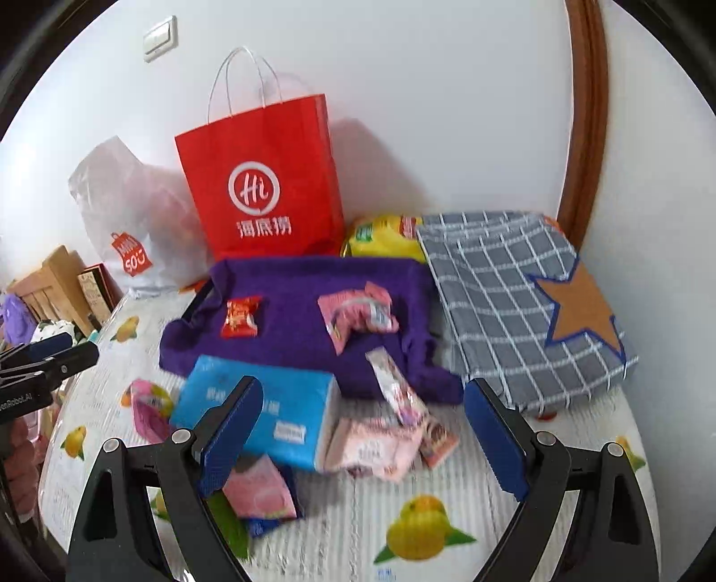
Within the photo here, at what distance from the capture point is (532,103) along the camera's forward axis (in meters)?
0.327

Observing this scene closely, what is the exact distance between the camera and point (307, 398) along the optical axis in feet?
0.717

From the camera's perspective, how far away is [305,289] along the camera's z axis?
0.411 meters

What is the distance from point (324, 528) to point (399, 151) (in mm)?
531

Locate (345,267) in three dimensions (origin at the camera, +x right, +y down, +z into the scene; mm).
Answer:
(-27, -55, 412)

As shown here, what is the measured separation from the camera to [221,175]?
0.334 m

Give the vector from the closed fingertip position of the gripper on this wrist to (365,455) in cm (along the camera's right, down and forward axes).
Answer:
(0.0, 8.5, 6.9)

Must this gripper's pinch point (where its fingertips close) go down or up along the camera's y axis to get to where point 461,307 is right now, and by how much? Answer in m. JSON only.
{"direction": "up", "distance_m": 0.033}

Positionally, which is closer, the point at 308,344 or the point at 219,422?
the point at 219,422

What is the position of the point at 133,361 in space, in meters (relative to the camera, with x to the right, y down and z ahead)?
(-0.370, 0.090, 0.321)

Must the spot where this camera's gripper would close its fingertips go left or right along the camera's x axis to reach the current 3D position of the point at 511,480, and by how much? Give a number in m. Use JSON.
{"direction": "right", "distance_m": 0.043}

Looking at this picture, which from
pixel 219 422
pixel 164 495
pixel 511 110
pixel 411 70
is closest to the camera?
pixel 164 495

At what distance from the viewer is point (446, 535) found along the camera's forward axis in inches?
6.55

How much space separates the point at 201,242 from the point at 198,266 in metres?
0.044

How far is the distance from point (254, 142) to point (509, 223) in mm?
411

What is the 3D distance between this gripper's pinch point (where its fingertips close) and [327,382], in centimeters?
11.2

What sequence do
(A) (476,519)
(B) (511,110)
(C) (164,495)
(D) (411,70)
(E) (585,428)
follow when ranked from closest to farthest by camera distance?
1. (C) (164,495)
2. (A) (476,519)
3. (E) (585,428)
4. (D) (411,70)
5. (B) (511,110)

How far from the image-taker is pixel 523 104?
13.12 inches

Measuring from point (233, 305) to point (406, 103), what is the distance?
42.2 cm

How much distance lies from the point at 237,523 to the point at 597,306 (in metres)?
0.490

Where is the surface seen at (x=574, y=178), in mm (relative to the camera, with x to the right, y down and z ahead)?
(419, -250, 384)

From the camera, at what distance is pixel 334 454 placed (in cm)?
21.1

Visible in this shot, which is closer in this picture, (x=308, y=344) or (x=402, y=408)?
(x=402, y=408)

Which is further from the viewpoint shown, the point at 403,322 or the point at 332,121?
the point at 332,121

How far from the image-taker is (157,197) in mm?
346

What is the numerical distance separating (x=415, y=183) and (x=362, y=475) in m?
0.459

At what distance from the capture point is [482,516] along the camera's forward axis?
0.174 metres
